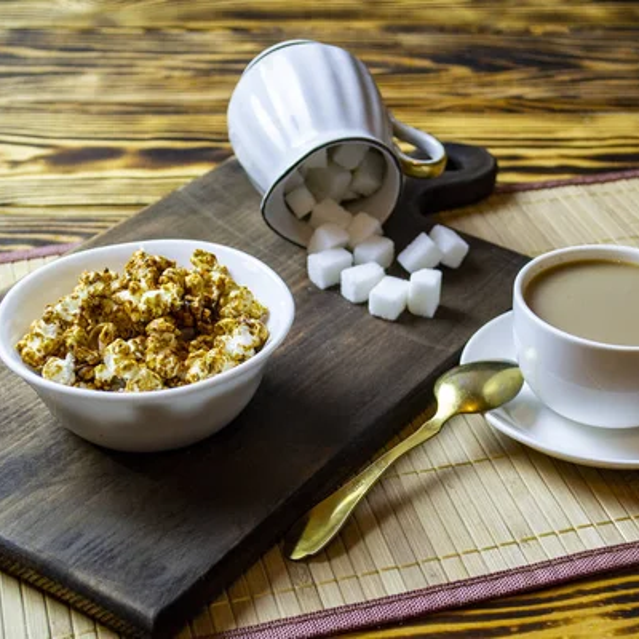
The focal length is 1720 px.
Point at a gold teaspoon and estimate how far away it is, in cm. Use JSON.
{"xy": [448, 406], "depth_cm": 82.1}
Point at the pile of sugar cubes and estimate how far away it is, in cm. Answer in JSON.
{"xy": [365, 238], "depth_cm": 96.1}
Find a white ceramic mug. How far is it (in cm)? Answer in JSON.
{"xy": [622, 368], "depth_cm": 77.5}
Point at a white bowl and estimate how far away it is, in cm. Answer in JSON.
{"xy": [144, 406], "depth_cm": 76.0}
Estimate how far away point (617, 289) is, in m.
0.826
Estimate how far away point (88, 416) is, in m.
0.769
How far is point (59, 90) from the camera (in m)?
1.207
